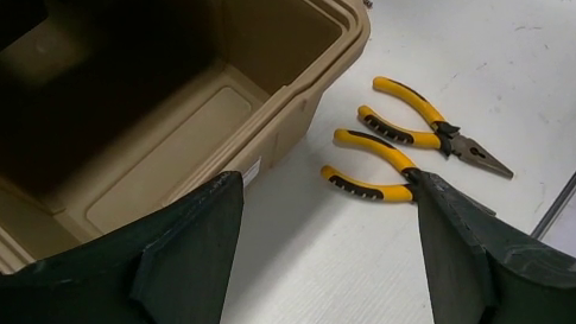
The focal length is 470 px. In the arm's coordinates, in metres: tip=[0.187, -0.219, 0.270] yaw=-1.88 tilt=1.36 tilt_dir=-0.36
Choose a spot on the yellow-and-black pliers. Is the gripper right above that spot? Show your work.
Yellow-and-black pliers: at (444, 138)
Where the gripper would land: (274, 292)
Gap right in the picture ≈ 0.151 m
Gap up in the picture ≈ 0.144 m
Picture right, in the arm's axes = (cos(yaw), sin(yaw)) = (cos(-1.88), sin(-1.88)) = (-0.304, -0.953)
Picture up, in the arm's axes = (-sin(yaw), cos(yaw)) = (0.953, -0.304)
Move = gap right · picture right + gap up · picture up = 0.151 · (-0.304, -0.953) + 0.144 · (0.953, -0.304) = (0.091, -0.188) m
New position = tip + move = (0.187, -0.219) + (0.091, -0.188) = (0.278, -0.407) m
Distance to move = √(0.091² + (-0.188)²) = 0.209 m
Lined up (within 0.02 m)? 0.209 ≥ 0.02, so no
